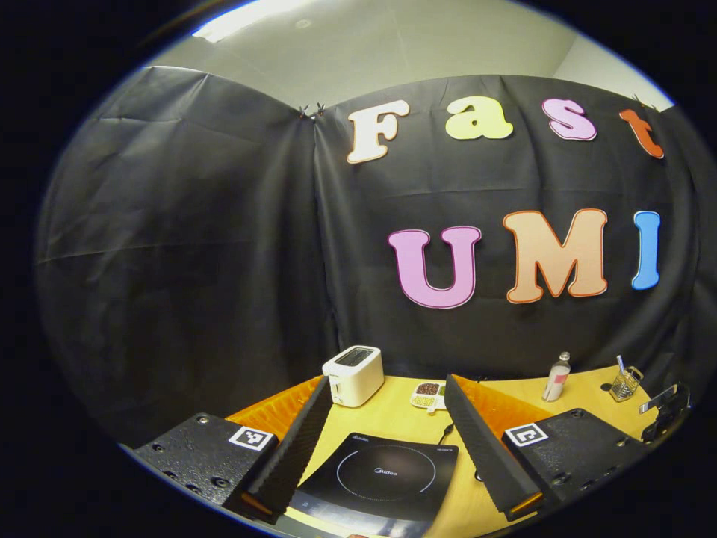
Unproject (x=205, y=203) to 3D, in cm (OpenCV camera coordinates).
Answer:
(-41.5, -19.6, 52.2)

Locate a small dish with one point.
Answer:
[428, 394]

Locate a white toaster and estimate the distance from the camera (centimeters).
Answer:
[353,375], 58.1 centimeters

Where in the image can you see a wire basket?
(626, 382)

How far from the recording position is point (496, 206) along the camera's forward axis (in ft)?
1.964

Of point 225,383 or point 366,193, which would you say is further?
point 366,193

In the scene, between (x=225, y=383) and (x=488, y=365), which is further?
(x=488, y=365)

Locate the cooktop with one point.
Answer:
(385, 474)

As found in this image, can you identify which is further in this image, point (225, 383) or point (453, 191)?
point (453, 191)

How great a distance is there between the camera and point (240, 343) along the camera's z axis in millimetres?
565

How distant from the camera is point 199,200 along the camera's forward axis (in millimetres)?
506

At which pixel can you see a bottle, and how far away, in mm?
[558,376], 399 mm

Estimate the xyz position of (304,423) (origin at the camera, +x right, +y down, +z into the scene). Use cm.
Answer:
(-2.8, 8.2, 8.9)

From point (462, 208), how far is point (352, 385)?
665 millimetres

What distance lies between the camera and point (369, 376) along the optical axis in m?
0.643

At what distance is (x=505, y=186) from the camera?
576 mm

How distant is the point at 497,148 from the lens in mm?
570

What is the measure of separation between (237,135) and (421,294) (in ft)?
2.820

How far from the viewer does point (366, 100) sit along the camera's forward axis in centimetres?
79.5

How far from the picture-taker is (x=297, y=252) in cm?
81.4

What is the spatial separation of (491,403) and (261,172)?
2.786 ft

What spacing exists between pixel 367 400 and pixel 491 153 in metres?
0.970
